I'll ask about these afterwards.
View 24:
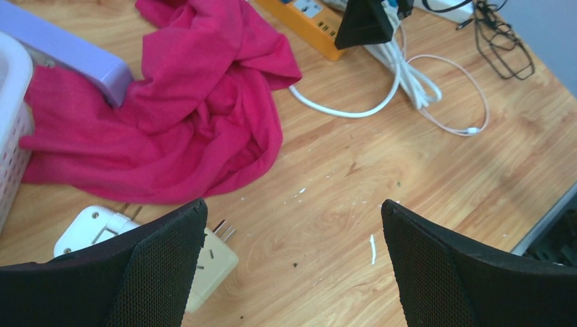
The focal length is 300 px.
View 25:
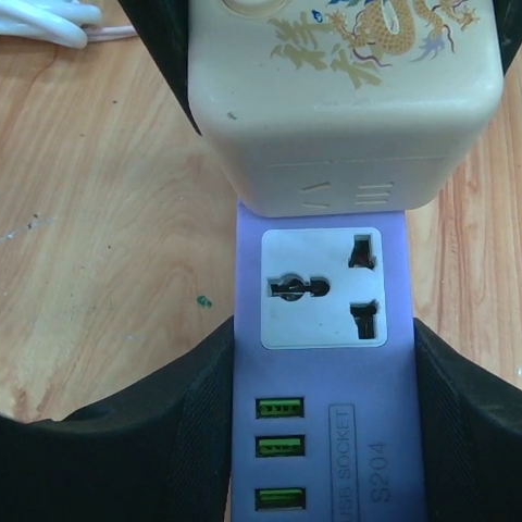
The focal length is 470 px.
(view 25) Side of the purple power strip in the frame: right.
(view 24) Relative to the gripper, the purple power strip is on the left.
